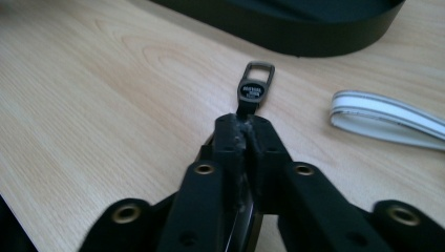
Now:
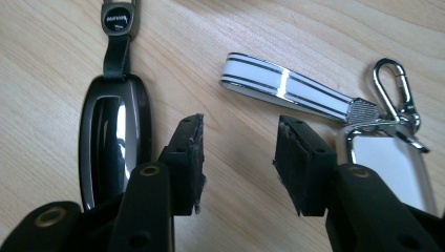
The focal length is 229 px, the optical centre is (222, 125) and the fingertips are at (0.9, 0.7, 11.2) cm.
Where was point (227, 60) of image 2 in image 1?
[334, 99]
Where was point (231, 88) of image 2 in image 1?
[339, 125]
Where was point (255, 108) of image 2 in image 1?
[365, 145]
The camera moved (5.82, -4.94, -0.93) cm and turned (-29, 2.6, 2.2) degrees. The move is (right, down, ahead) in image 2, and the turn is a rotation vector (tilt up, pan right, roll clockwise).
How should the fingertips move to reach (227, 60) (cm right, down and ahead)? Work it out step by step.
In image 1: (334, 99)
Lens distortion: small
With the camera's turn undone = (334, 99) rotated by (29, -2.6, -2.2) degrees = (341, -41)
Disparity in x = 341 - 227 = 114 px
Pixels from centre = 341 - 222 = 119 px
Depth = (focal length * move right - pixels from centre * move ahead) / disparity = (229 * 5.82 - 119 * (-0.93)) / 114 = (1332.78 - (-110.67)) / 114 = 1443.45 / 114 = 12.7 cm
Right of the camera = (x - centre x) * depth / focal length = (227 - 222) * 12.7 / 229 = 0.3 cm
Down from the camera = (y - centre y) * depth / focal length = (60 - 125) * 12.7 / 229 = -3.6 cm
Offset = (right, down, depth) - fingertips = (0.3, -3.6, 12.7) - (0.9, 0.7, 11.2) = (-0.6, -4.3, 1.5) cm
Between the fingers? no
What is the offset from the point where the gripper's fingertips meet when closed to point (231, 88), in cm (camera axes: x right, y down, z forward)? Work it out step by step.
In image 1: (339, 125)
Lens distortion: small
With the camera's turn undone = (339, 125) rotated by (29, -2.6, -2.2) degrees = (339, -6)
Disparity in x = 339 - 231 = 108 px
Pixels from centre = 339 - 222 = 117 px
Depth = (focal length * move right - pixels from centre * move ahead) / disparity = (229 * 5.82 - 117 * (-0.93)) / 108 = (1332.78 - (-108.81)) / 108 = 1441.59 / 108 = 13.3 cm
Right of the camera = (x - centre x) * depth / focal length = (231 - 222) * 13.3 / 229 = 0.5 cm
Down from the camera = (y - centre y) * depth / focal length = (88 - 125) * 13.3 / 229 = -2.1 cm
Offset = (right, down, depth) - fingertips = (0.5, -2.1, 13.3) - (0.9, 0.7, 11.2) = (-0.4, -2.8, 2.1) cm
Between the fingers? no
